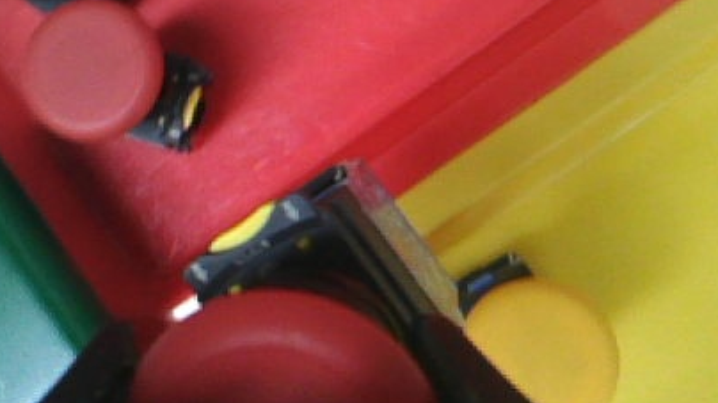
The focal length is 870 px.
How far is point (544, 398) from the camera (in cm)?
21.1
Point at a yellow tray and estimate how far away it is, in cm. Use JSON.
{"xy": [669, 187], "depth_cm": 28.3}
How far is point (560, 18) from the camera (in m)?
0.27
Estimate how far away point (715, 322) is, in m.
0.28
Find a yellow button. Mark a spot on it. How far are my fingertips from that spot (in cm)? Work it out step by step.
Where the fingertips would meet: at (292, 389), depth ≈ 11.7 cm
Yellow button: at (550, 343), depth ≈ 21.2 cm
Forward = object depth - fingertip depth = 21.2 - 11.7 = 9.5 cm
Right of the fingertips ≈ 6.4 cm
Down from the fingertips ≈ 1.5 cm
Straight-line distance = sqrt(forward^2 + right^2 + down^2) = sqrt(9.5^2 + 6.4^2 + 1.5^2) = 11.6 cm
